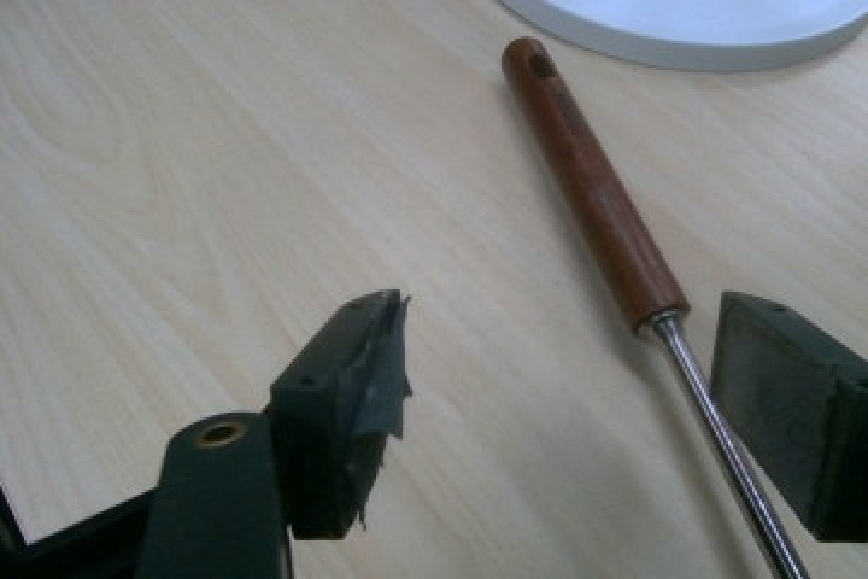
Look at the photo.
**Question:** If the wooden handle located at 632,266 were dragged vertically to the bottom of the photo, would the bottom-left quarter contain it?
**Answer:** No.

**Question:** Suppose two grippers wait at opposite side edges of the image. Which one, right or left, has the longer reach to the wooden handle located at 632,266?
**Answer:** Left.

